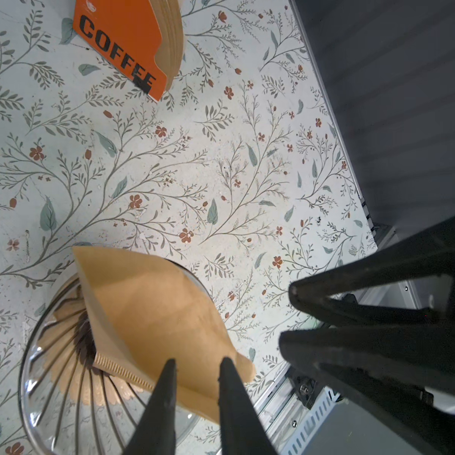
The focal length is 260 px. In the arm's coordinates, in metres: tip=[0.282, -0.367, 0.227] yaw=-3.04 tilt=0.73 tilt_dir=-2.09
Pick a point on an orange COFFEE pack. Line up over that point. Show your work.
Orange COFFEE pack: pixel (116, 35)
Going straight down, the gripper lands at: (104, 298)
Offset right in the picture ≈ -0.005 m, after correcting for the viewing angle (in raw pixels, the point is right of the landing spot)
Offset up in the picture ≈ 0.250 m
Picture right, in the arm's axes = (cos(yaw), sin(yaw)) = (cos(-3.04), sin(-3.04)) = (-0.995, -0.101)
Picture up, in the arm's axes = (-sin(yaw), cos(yaw)) = (0.101, -0.995)
Move = offset right × picture right + offset up × picture up = -0.005 × (-0.995, -0.101) + 0.250 × (0.101, -0.995) = (0.030, -0.248) m
New position = tip + move = (0.282, -0.367) + (0.030, -0.248) = (0.312, -0.615) m
Distance to move = √(0.030² + (-0.248)²) = 0.250 m
Lined up before moving (within 0.02 m)? 0.250 ≥ 0.02, so no
